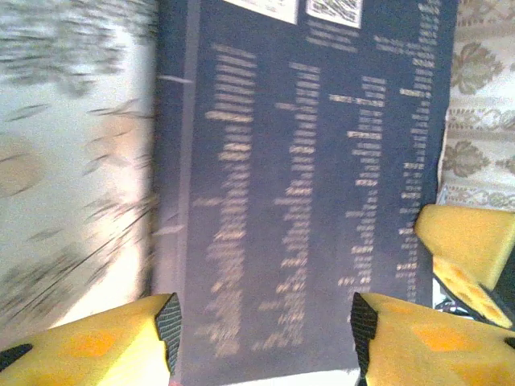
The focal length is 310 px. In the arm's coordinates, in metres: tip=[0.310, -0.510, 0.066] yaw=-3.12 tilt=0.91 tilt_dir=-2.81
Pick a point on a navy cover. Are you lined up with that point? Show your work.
Navy cover: at (306, 177)
Where the gripper would land if lowered vertically: (194, 275)
Offset right in the image ≈ 0.044 m
Offset up in the image ≈ 0.032 m
Image right, in the arm's axes = (cos(yaw), sin(yaw)) = (cos(-3.12), sin(-3.12)) = (-1.000, -0.022)
Image up, in the arm's axes = (-sin(yaw), cos(yaw)) = (0.022, -1.000)
Move = offset right × image right + offset up × image up = 0.044 × (-1.000, -0.022) + 0.032 × (0.022, -1.000) = (-0.043, -0.033) m
New position = tip + move = (0.310, -0.510) + (-0.043, -0.033) = (0.267, -0.543) m
Distance to move = √((-0.043)² + (-0.033)²) = 0.054 m
Lined up (within 0.02 m)? 0.054 ≥ 0.02, so no
